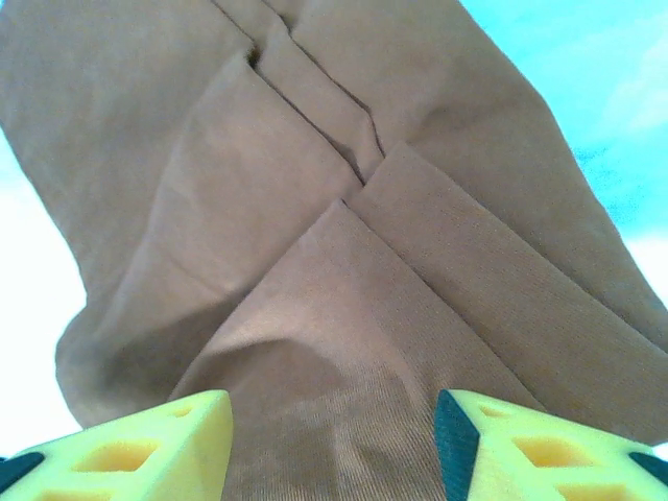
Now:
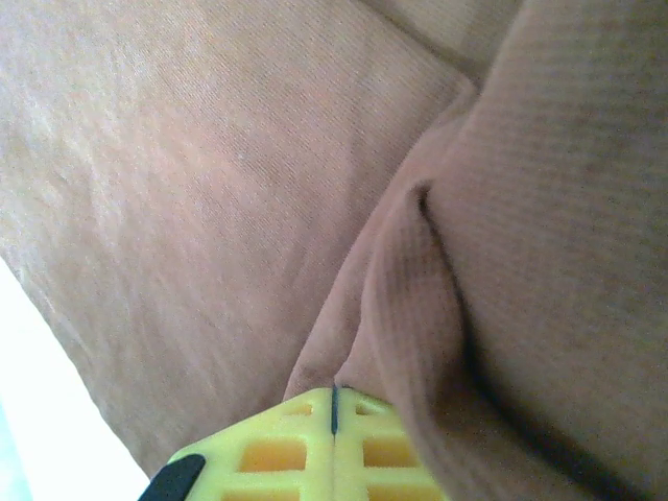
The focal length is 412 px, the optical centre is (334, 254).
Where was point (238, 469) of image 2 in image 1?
on the gripper
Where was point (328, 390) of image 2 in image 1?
on the gripper
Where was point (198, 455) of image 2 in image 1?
on the gripper
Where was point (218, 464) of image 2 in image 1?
on the gripper
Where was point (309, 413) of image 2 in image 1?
on the gripper
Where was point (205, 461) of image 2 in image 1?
on the gripper
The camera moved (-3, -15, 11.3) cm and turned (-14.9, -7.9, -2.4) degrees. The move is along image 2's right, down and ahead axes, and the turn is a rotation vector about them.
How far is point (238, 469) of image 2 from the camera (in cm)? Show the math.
Same point in image 1: it moves with the camera, so can't triangulate
Estimated depth ≈ 6.4 cm
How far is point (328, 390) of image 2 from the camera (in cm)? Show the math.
Same point in image 1: it moves with the camera, so can't triangulate
Estimated depth ≈ 8.8 cm
